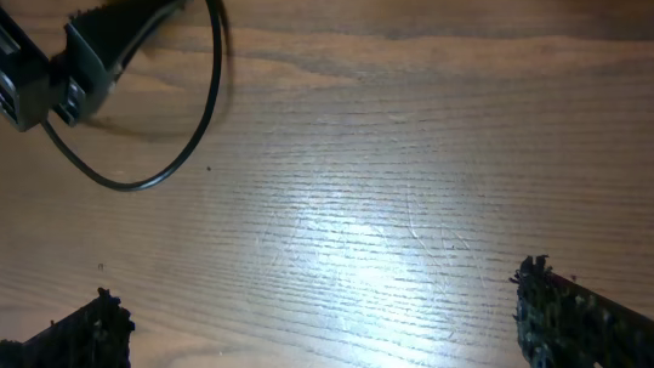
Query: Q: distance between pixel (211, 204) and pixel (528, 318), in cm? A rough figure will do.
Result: 20 centimetres
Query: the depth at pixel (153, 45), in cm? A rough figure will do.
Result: 22 centimetres
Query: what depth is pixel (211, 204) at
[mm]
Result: 245 millimetres
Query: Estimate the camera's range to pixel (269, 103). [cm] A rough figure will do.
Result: 21 centimetres
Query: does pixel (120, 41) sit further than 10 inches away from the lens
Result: Nope
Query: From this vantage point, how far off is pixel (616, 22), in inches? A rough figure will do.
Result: 6 inches
